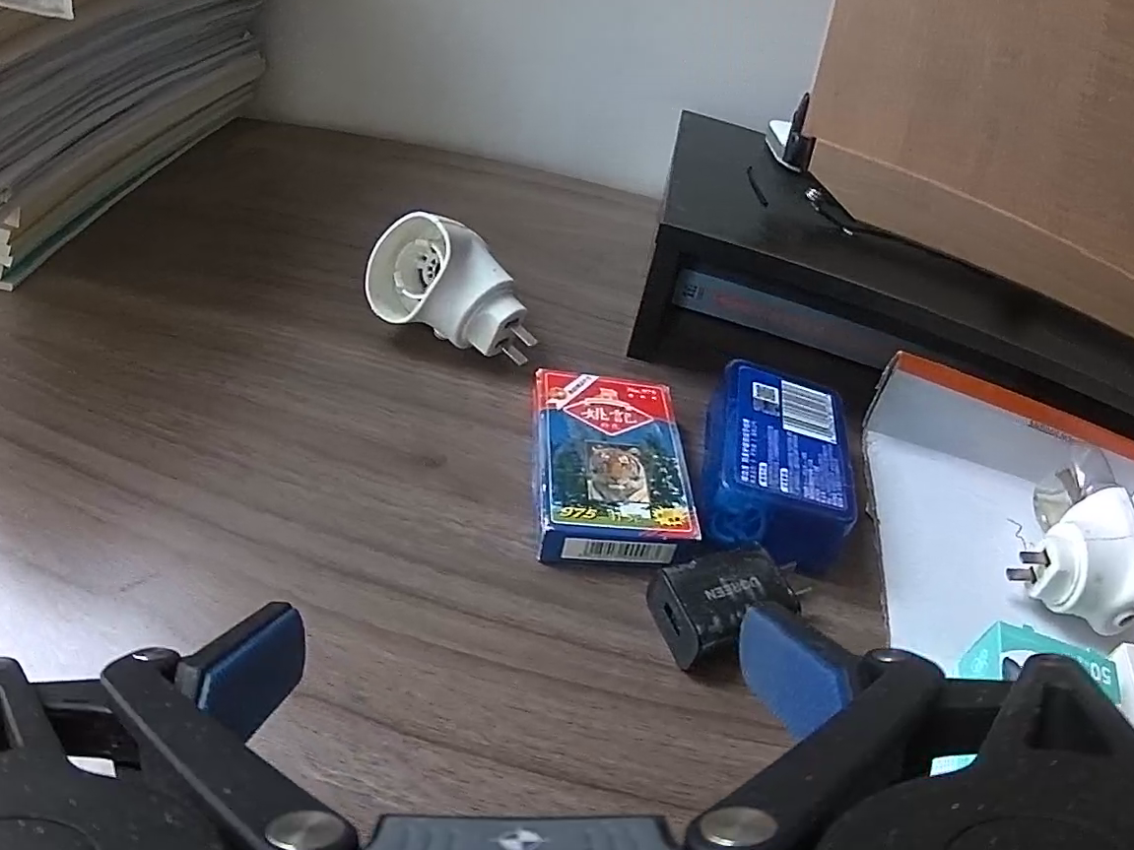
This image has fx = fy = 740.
Is the red-and-blue card pack skinnier than 41 mm?
A) Yes
B) No
=> B
State which way the blue plastic case at 776,484 must move sideways for it to be horizontally centred in the photo.
A) right
B) left
=> B
